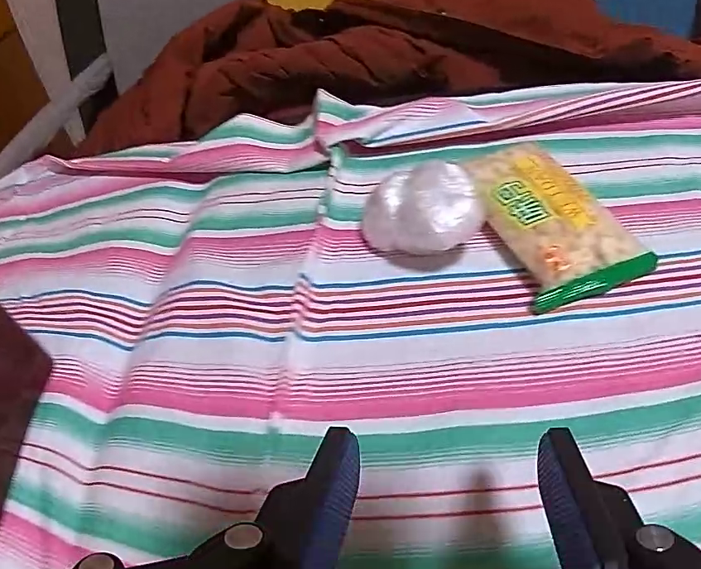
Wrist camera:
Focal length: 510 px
(1) I'd like the distance from the camera to point (359, 158). Reply in plain English.
Solution: Its depth is about 30.3 cm.
(2) How far into the scene is point (328, 15), counting from the camera? Reply in plain English.
Solution: The camera is 47.7 cm from point (328, 15).
(3) What's the camera depth reading for point (478, 35)? Reply in plain English.
Solution: About 39.5 cm from the camera.
(4) In three-dimensional space, how far apart are point (328, 15) and point (535, 120)? Reply in plain English.
Solution: 30.3 cm or so.
(5) How far does the camera sit from point (535, 120)? Reply in plain English.
Solution: 27.7 cm, roughly.
(6) Which of point (492, 546) or point (81, 375) is the shorter distance from the camera? Reply in plain English.
Solution: It looks like point (492, 546) is nearer.
